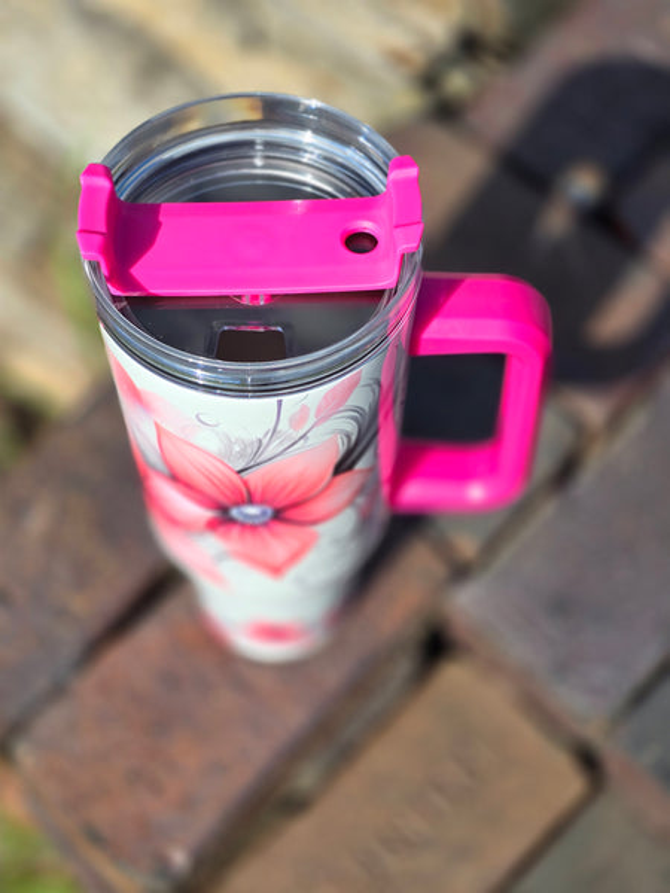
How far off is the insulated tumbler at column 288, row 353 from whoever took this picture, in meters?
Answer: Roughly 0.539 m.
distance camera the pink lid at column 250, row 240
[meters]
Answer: Roughly 0.531 m.
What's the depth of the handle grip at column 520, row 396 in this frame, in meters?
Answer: Roughly 0.614 m.
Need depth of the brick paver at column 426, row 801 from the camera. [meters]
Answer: Roughly 0.727 m.
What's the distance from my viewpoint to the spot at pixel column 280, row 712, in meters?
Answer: Roughly 0.733 m.
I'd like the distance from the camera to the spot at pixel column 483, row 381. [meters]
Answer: Roughly 0.778 m.
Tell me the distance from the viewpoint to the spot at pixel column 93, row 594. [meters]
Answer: Roughly 0.749 m.
